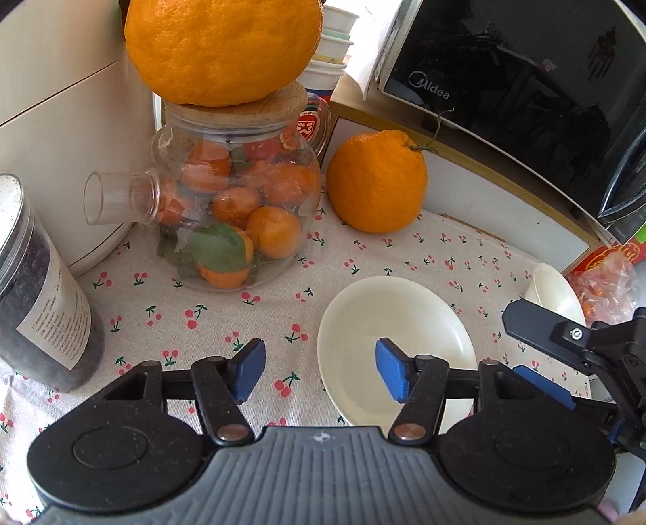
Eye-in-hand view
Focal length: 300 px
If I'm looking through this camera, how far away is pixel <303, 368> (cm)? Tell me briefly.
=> 19.3 centimetres from the camera.
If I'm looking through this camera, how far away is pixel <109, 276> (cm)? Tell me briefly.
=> 18.4 centimetres from the camera.
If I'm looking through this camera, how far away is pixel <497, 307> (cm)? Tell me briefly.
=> 28.6 centimetres from the camera.
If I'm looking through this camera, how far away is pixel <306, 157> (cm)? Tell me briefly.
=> 19.1 centimetres from the camera.
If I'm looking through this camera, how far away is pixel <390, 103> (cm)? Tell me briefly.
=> 31.3 centimetres from the camera.
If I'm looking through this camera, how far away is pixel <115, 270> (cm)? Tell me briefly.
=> 18.8 centimetres from the camera.
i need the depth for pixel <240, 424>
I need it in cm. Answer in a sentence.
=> I'd estimate 6.2 centimetres.
